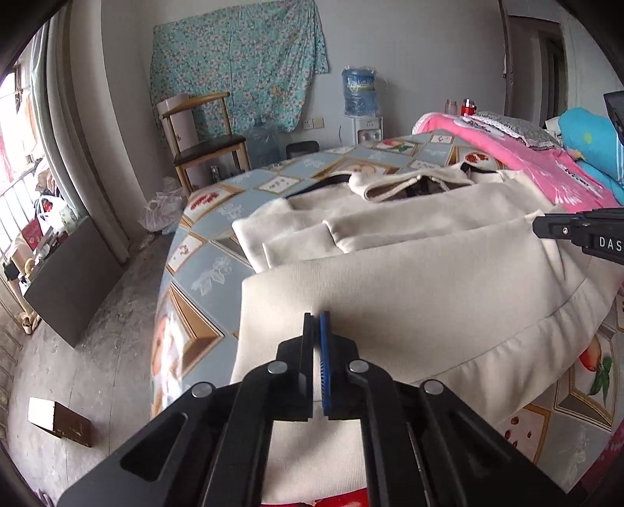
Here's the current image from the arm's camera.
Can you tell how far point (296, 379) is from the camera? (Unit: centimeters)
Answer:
7.6cm
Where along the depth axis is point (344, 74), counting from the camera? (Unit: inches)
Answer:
54.4in
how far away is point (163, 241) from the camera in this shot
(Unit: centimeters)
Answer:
125.1cm
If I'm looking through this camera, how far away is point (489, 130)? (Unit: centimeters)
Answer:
60.0cm
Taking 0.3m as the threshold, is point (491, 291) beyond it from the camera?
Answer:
No
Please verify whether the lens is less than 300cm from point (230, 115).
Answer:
Yes
